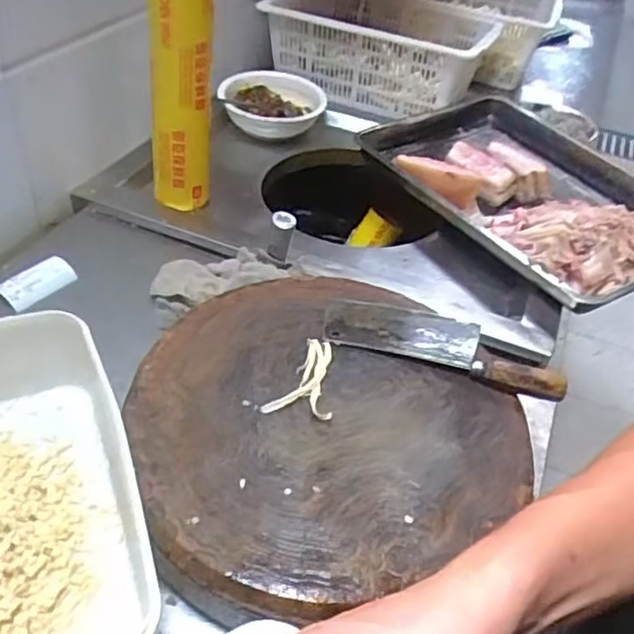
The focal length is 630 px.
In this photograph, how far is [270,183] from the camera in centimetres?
130.2

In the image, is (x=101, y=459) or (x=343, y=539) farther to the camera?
(x=101, y=459)

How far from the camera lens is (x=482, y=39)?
4.895 feet

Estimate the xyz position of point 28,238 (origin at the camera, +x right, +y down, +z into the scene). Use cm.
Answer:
(-43.6, -11.9, 95.1)

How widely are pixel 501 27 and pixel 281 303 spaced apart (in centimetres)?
105.3

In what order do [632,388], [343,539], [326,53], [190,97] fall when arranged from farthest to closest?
[632,388] > [326,53] > [190,97] > [343,539]

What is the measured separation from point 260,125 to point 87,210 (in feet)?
1.300

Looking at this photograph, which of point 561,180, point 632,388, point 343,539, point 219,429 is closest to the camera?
point 343,539

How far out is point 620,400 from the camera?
198.8 cm

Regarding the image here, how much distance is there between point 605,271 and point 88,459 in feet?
2.461

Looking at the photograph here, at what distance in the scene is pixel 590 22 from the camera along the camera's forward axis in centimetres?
210.6

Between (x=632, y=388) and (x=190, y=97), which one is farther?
(x=632, y=388)

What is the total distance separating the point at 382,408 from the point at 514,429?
143mm

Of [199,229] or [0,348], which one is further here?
[199,229]

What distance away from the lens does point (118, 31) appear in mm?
1046

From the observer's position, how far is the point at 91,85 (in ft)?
3.629

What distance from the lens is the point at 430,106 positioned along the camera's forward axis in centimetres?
132.1

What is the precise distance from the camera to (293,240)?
97.8 cm

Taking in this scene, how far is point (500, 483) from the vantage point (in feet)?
2.031

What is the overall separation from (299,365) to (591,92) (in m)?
1.535

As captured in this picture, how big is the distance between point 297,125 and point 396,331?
67.8 cm

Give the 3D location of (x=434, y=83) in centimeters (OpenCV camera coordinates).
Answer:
(24.5, -48.4, 130.5)

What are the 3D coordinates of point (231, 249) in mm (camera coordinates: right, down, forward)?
(-132, -104, 974)
